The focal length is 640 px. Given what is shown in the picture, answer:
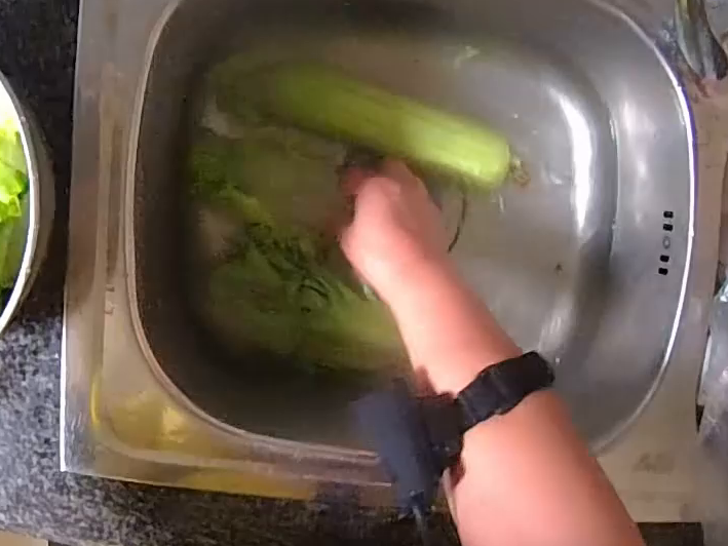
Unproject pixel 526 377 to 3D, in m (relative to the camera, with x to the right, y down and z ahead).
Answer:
(0.093, 0.054, 0.342)

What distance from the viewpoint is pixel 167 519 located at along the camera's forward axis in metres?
0.391

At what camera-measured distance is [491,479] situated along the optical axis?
0.315 meters

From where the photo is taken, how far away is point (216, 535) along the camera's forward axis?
397mm

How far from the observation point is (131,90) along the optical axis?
35.7 centimetres

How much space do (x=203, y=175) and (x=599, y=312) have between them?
1.116ft

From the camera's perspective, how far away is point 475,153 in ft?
1.643

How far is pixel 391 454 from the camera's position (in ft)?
1.100

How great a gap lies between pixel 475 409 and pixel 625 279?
232 mm

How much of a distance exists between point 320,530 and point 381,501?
0.046m

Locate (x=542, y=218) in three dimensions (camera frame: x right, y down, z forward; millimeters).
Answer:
(156, -47, 527)

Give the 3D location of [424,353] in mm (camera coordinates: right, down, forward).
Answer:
(36, 46, 374)

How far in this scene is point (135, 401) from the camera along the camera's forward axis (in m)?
0.374

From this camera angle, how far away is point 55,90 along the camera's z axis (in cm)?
35.0

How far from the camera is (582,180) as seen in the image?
1.721ft
